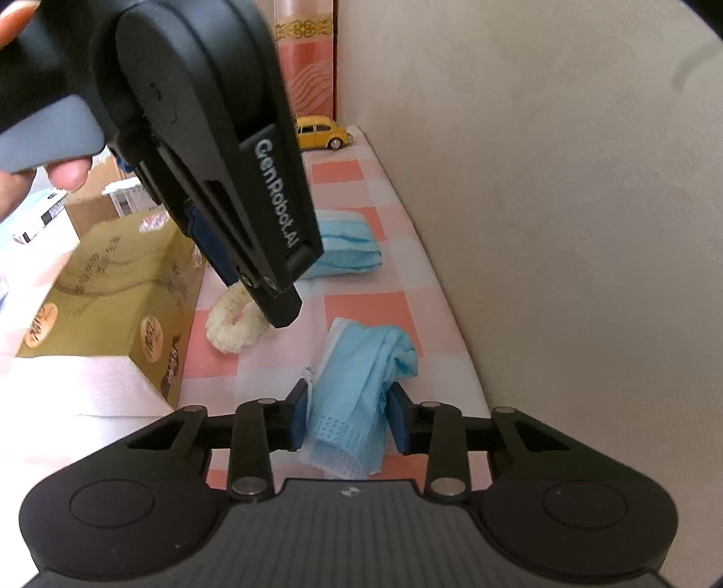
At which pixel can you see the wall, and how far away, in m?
[565,226], 0.114 m

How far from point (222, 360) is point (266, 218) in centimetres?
13.9

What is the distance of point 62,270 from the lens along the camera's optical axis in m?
0.163

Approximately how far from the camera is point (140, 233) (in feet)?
0.609

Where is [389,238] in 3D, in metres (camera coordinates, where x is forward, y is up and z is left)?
(0.281, 0.061, -0.033)

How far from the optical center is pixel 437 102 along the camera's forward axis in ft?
0.698

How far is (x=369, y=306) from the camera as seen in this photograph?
0.744 ft

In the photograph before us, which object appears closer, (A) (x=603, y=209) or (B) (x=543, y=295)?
(A) (x=603, y=209)

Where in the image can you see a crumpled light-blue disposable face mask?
(361,385)

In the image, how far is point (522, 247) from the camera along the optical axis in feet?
0.479

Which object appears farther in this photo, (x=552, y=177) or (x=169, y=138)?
(x=552, y=177)

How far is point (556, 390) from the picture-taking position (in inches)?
4.94

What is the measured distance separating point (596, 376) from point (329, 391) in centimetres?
10.4

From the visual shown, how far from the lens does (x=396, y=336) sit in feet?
0.477

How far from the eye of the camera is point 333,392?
0.125 m

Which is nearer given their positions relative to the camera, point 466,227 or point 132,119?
point 132,119

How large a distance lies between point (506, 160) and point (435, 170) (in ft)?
0.325

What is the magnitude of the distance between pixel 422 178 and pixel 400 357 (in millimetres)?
186

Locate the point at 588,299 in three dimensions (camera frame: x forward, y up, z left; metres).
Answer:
(0.105, 0.004, -0.090)
